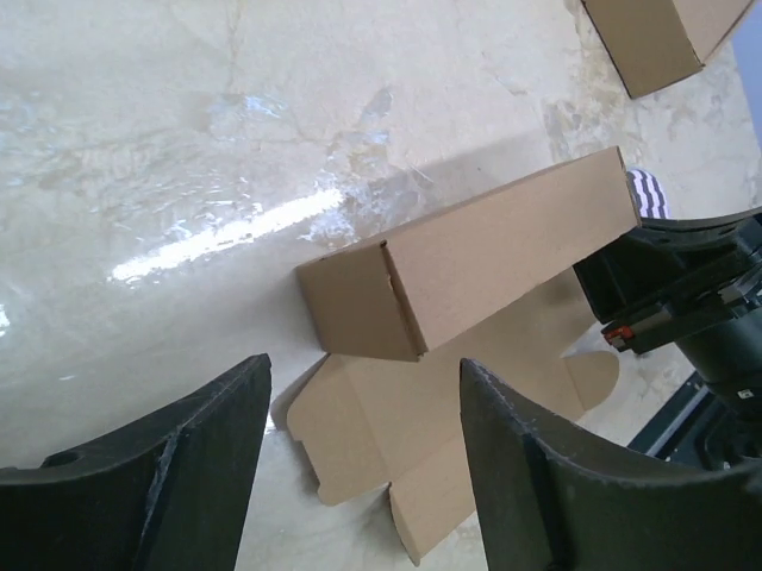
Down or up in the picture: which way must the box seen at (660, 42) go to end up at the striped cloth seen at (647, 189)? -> down
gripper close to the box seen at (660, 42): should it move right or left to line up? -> right
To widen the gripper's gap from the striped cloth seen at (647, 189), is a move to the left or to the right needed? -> left
